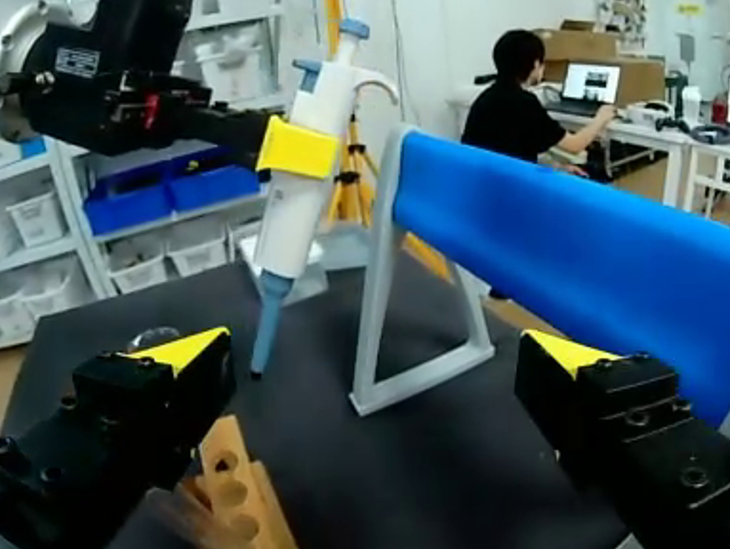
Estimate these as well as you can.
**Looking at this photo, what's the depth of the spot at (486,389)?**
It's roughly 39.8 centimeters from the lens.

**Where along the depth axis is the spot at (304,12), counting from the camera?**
195.3 centimeters, roughly.

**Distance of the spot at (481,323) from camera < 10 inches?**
No

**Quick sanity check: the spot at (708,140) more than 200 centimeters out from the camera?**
No

